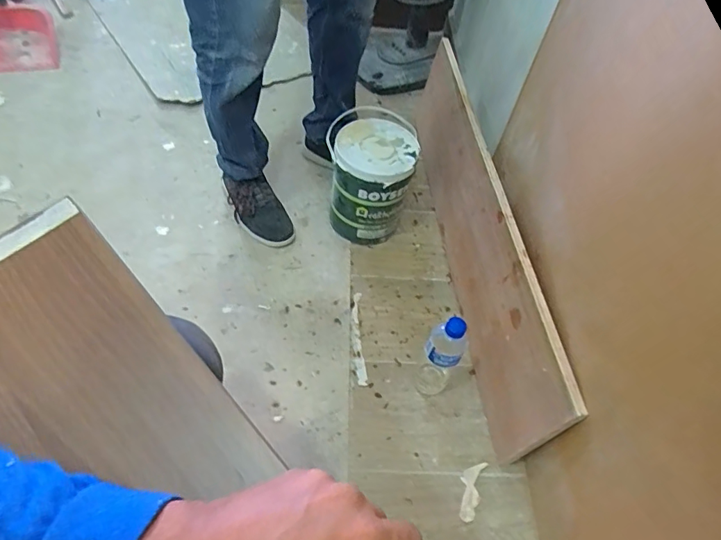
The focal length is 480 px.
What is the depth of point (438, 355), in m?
0.799
